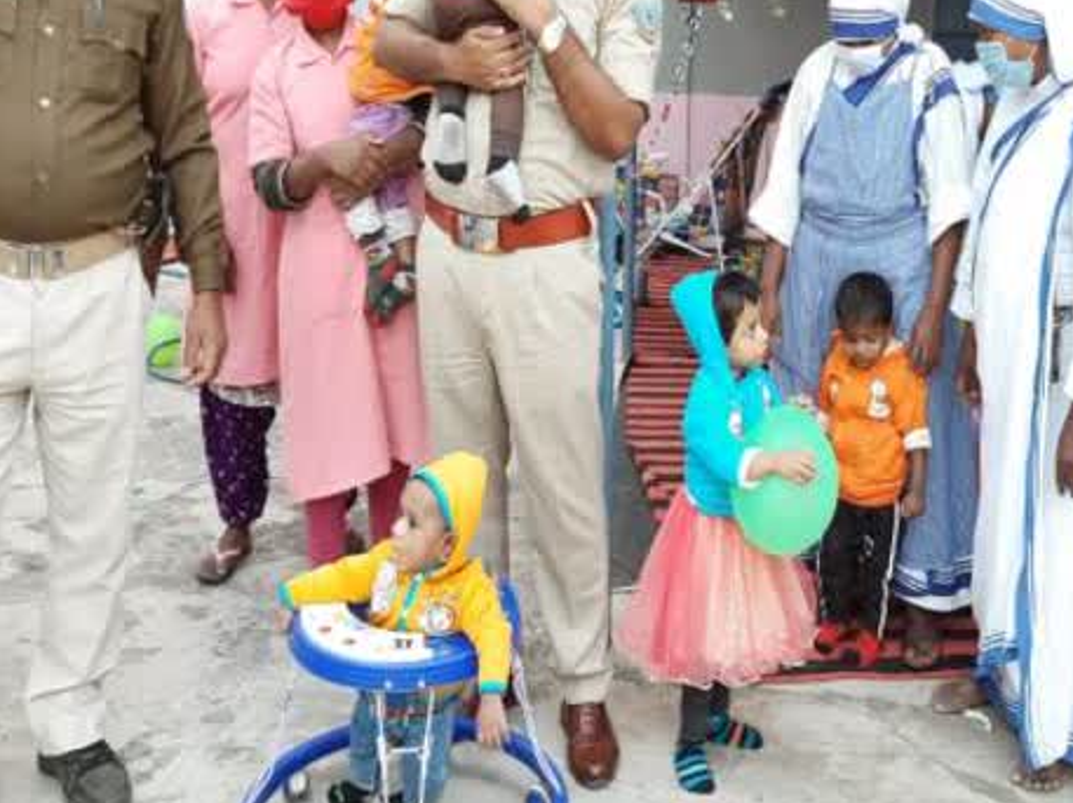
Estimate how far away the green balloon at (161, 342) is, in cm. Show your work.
Endpoints: (165, 310), (161, 374)
Actual span ≈ 29.6 cm
Span in the image = √((165 - 161)² + (374 - 310)²) = 64 px
Focal length ≈ 1390 px
Depth = focal length × actual span / span in the image = 1390 × 29.6 / 64 = 642.9 cm
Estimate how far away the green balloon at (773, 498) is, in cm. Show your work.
Endpoints: (785, 402), (785, 557)
Actual span ≈ 33.5 cm
Span in the image = 557 - 402 = 155 px
Depth = focal length × actual span / span in the image = 1390 × 33.5 / 155 = 300.4 cm
